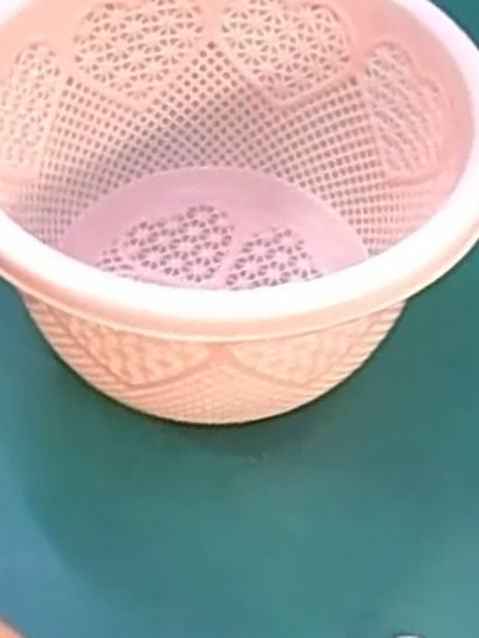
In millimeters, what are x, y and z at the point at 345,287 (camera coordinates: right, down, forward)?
(24, -7, 253)

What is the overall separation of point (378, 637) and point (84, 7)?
19.5 cm

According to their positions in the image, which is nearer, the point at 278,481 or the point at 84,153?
the point at 278,481

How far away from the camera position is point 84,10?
33.2cm

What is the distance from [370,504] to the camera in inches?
12.53

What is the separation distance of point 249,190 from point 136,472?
0.11 metres

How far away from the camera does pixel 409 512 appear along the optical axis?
31.8cm

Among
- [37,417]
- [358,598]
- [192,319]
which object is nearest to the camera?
[192,319]

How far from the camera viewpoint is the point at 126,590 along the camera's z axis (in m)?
0.30

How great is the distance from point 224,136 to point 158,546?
143 mm

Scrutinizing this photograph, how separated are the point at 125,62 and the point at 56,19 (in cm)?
3.5

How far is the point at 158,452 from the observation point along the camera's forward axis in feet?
1.07

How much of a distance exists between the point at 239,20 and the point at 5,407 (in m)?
0.14

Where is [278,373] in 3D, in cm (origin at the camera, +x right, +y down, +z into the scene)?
(1.0, 1.3, 29.0)

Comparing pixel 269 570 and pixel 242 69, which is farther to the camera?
pixel 242 69

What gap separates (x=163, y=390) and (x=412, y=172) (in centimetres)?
10.5

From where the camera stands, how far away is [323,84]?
35.9 centimetres

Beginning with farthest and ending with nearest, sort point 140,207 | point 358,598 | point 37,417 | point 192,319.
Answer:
point 140,207, point 37,417, point 358,598, point 192,319

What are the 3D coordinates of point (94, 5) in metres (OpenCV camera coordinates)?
(-0.044, -0.096, 0.333)

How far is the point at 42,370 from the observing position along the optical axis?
0.34 meters

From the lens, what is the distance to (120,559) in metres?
0.31

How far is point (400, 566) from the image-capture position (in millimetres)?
307

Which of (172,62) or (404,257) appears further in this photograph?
(172,62)
